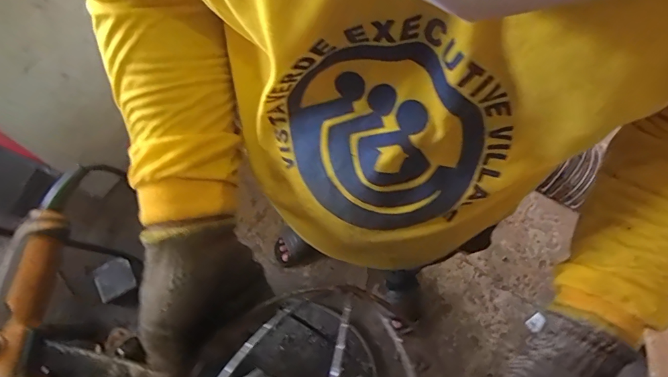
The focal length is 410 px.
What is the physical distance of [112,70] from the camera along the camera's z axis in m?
0.314

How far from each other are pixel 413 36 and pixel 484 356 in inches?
46.07

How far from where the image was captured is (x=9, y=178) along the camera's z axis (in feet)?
4.881

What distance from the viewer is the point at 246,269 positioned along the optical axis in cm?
34.3

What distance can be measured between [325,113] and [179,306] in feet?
0.568

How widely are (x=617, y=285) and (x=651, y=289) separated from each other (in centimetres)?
2.1

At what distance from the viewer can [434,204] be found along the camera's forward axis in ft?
0.932

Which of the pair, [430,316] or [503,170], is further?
[430,316]

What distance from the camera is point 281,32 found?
20.1 centimetres

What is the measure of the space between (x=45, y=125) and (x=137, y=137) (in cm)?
87.3

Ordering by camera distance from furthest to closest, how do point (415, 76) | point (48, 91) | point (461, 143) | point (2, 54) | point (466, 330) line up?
point (466, 330)
point (48, 91)
point (2, 54)
point (461, 143)
point (415, 76)

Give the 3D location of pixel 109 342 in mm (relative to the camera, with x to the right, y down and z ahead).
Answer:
(-558, 382, 1013)

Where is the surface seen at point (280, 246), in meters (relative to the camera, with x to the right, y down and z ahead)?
(-0.162, 0.176, 1.240)

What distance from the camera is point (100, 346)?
40.18 inches

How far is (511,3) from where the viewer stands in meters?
0.142

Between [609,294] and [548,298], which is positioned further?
[548,298]

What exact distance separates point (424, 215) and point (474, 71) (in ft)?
0.385

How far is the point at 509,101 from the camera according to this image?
22.1 centimetres

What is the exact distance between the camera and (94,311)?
1.092 metres

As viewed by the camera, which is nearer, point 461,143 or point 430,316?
point 461,143

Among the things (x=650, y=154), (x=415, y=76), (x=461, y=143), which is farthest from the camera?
(x=650, y=154)

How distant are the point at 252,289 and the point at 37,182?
1139 mm

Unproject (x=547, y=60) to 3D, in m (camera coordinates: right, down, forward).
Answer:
(0.098, -0.059, 0.187)
